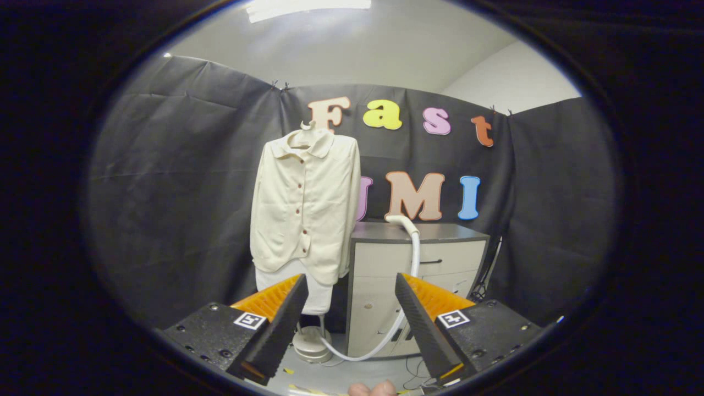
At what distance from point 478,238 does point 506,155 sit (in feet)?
2.842

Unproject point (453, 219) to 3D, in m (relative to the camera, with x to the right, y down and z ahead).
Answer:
(0.563, 0.094, 0.947)

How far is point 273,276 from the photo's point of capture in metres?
0.593

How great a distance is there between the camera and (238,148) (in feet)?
2.297

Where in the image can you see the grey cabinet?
(385,258)

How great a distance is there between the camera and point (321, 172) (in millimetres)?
610

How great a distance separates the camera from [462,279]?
22.06 inches

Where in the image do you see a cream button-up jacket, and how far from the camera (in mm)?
(304, 203), 605 mm

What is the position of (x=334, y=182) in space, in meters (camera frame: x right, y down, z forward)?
(-0.076, -0.089, 0.602)

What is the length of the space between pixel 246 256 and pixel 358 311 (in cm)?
58.7

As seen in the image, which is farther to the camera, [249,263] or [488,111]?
[488,111]

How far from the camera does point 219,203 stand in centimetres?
62.5

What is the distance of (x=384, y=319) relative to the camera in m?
0.585

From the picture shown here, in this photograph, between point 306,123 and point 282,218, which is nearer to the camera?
point 282,218

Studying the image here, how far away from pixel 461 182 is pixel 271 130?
1.154 metres

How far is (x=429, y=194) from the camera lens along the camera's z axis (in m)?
0.940

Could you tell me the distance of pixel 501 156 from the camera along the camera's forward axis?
0.902m

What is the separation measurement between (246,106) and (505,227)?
6.066 ft

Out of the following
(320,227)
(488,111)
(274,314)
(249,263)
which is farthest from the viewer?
(488,111)
